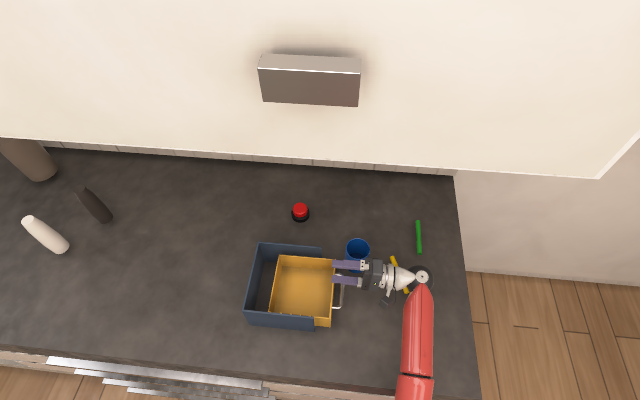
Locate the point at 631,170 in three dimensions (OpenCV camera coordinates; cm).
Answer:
(115.9, -11.0, 136.6)

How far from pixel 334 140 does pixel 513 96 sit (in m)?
0.25

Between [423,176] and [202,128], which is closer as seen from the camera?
[202,128]

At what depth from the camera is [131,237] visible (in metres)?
1.30

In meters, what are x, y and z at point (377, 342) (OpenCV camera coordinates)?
(0.169, 0.419, 1.079)

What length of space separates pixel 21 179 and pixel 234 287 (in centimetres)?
101.9

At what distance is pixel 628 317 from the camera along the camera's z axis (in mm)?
1997

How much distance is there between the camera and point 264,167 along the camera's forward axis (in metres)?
1.48

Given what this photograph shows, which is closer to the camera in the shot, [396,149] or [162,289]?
[396,149]

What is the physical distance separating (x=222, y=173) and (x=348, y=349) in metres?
0.82

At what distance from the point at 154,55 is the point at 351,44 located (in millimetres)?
262

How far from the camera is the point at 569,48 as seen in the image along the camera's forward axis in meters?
0.42

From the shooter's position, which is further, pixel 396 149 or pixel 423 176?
pixel 423 176

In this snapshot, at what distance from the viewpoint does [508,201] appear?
1.59 meters

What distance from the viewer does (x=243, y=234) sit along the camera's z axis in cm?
129.7

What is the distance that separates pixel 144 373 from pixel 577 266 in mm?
2124

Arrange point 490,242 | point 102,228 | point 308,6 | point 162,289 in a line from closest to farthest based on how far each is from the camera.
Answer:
point 308,6 < point 162,289 < point 102,228 < point 490,242

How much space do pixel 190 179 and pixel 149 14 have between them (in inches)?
41.73

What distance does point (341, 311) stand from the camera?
113.3cm

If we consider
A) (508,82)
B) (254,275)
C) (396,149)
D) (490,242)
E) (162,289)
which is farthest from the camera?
(490,242)

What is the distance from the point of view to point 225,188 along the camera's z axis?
1417 millimetres

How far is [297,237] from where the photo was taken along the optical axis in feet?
4.22

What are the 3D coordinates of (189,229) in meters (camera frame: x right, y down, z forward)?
(-0.467, 0.106, 1.313)
